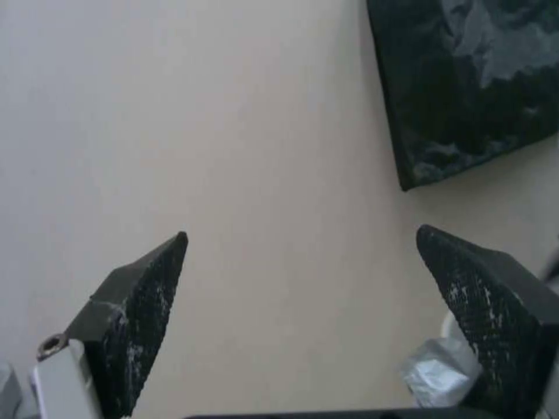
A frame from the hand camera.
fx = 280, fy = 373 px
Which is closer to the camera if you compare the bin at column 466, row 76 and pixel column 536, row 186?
bin at column 466, row 76
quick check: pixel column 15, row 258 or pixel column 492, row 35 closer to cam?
pixel column 492, row 35
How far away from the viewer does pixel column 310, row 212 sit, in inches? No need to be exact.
19
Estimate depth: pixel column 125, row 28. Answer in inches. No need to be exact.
17
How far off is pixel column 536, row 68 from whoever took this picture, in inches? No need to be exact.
16
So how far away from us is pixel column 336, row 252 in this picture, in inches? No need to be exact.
20
